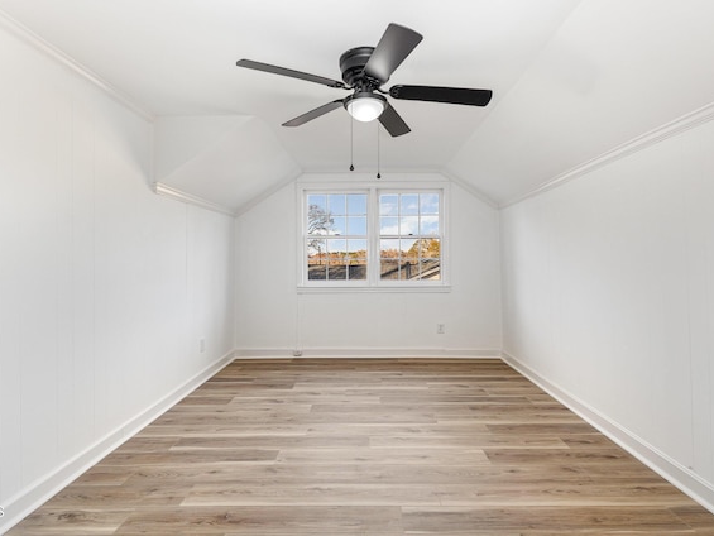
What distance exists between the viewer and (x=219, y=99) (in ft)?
8.72

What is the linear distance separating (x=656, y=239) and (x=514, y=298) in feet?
7.07

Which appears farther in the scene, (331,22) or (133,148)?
(133,148)

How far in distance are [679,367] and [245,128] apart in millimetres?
3335

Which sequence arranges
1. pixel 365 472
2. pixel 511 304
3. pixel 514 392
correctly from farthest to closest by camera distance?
pixel 511 304 → pixel 514 392 → pixel 365 472

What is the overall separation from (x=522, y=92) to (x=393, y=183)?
7.58ft

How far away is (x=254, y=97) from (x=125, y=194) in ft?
3.69

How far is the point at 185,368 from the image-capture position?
342 cm

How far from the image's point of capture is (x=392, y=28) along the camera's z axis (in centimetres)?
136

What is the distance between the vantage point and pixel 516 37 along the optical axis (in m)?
1.88

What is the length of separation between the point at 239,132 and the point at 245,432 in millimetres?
2333

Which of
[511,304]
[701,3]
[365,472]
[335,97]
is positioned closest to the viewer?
[701,3]

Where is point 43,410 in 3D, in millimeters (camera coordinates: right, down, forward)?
(-1589, 723, 1911)

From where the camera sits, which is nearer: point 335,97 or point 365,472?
point 365,472

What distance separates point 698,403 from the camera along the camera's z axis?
181 centimetres

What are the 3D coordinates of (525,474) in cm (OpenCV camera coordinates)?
(96, 117, 204)

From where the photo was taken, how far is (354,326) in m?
4.62

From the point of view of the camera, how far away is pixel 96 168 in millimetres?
2319

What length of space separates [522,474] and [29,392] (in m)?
2.60

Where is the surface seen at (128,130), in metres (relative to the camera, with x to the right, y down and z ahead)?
(-1.61, -0.97, 2.64)

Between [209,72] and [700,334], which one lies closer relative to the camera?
[700,334]

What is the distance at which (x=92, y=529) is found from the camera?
5.61 ft

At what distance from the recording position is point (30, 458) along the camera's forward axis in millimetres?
1834
